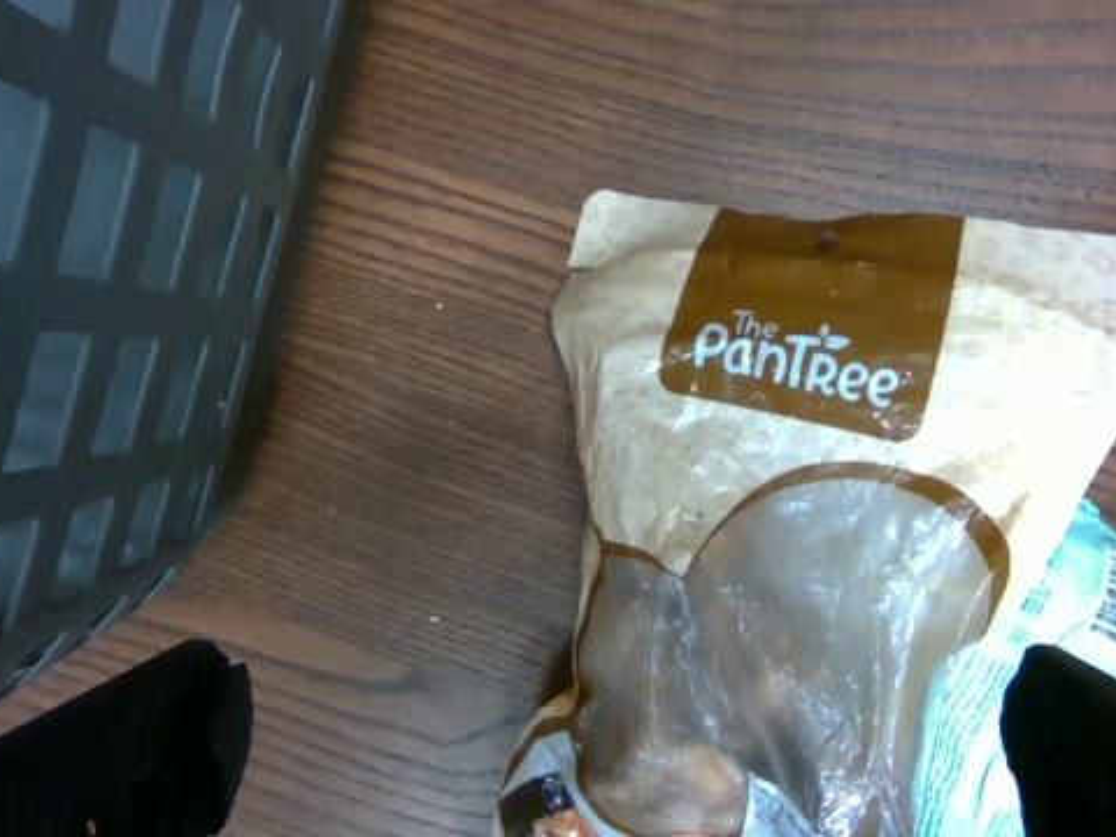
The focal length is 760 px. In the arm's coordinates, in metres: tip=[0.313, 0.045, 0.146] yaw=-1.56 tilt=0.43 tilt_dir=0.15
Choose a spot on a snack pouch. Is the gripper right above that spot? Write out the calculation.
Snack pouch: at (854, 375)
Going straight down, the gripper lands at: (623, 533)
Error right in the image ≈ 0.059 m
Error up in the image ≈ 0.043 m
Image right, in the arm's axes = (cos(yaw), sin(yaw)) = (cos(-1.56), sin(-1.56)) = (0.011, -1.000)
Image up, in the arm's axes = (-sin(yaw), cos(yaw)) = (1.000, 0.011)
Move = error right × image right + error up × image up = 0.059 × (0.011, -1.000) + 0.043 × (1.000, 0.011) = (0.044, -0.059) m
New position = tip + move = (0.313, 0.045) + (0.044, -0.059) = (0.357, -0.014) m
Length of the move = √(0.044² + (-0.059)²) = 0.074 m
Lined up (within 0.02 m)? 0.074 ≥ 0.02, so no
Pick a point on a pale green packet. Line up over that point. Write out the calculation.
Pale green packet: at (1105, 605)
Going straight down, the gripper lands at: (623, 533)
Error right in the image ≈ 0.138 m
Error up in the image ≈ -0.021 m
Image right, in the arm's axes = (cos(yaw), sin(yaw)) = (cos(-1.56), sin(-1.56)) = (0.011, -1.000)
Image up, in the arm's axes = (-sin(yaw), cos(yaw)) = (1.000, 0.011)
Move = error right × image right + error up × image up = 0.138 × (0.011, -1.000) + (-0.021) × (1.000, 0.011) = (-0.019, -0.138) m
New position = tip + move = (0.313, 0.045) + (-0.019, -0.138) = (0.294, -0.093) m
Length of the move = √((-0.019)² + (-0.138)²) = 0.139 m
Lined up before the move (within 0.02 m)? 0.139 ≥ 0.02, so no
